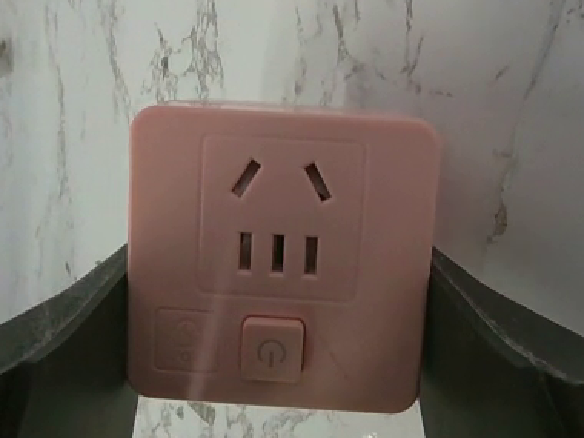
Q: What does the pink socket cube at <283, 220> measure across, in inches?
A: 2.3 in
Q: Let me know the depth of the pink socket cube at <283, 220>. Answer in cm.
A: 11.3 cm
